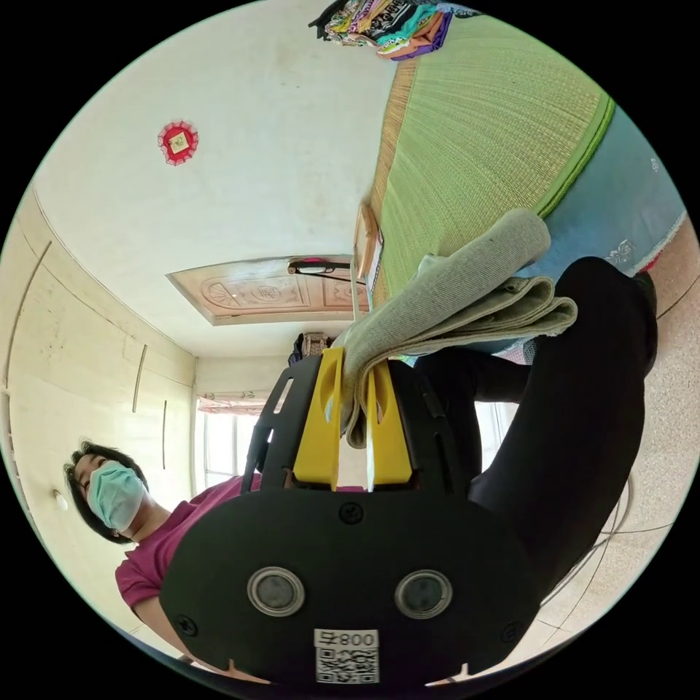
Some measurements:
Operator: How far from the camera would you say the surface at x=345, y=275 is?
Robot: About 168.0 centimetres
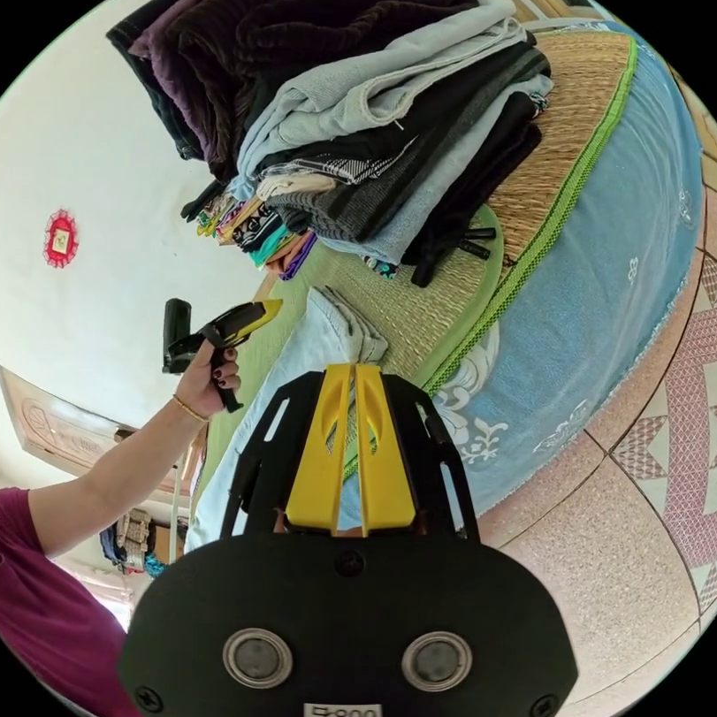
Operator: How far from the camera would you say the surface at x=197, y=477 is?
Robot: About 98.5 centimetres
